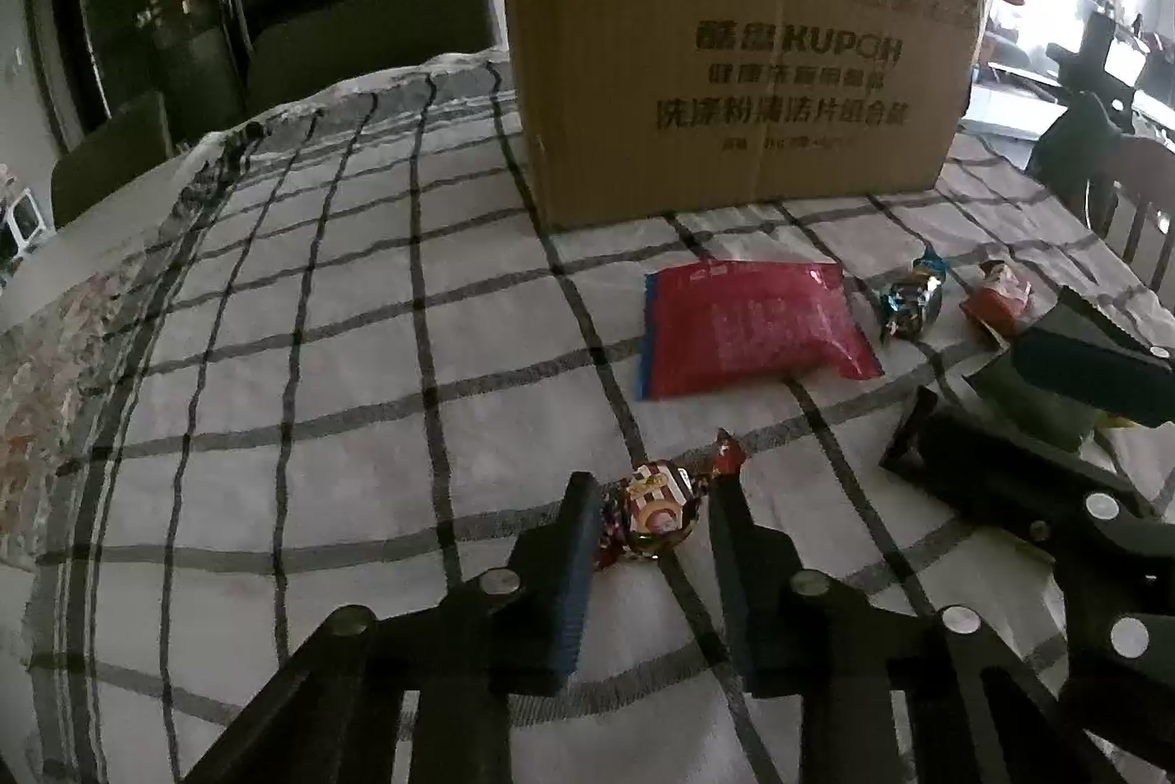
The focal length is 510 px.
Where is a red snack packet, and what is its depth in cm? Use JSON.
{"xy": [721, 322], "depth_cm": 16.2}
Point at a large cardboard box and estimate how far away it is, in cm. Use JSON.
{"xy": [707, 47], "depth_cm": 16.9}
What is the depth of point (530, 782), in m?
0.086
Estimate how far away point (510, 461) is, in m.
0.146
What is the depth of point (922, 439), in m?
0.104
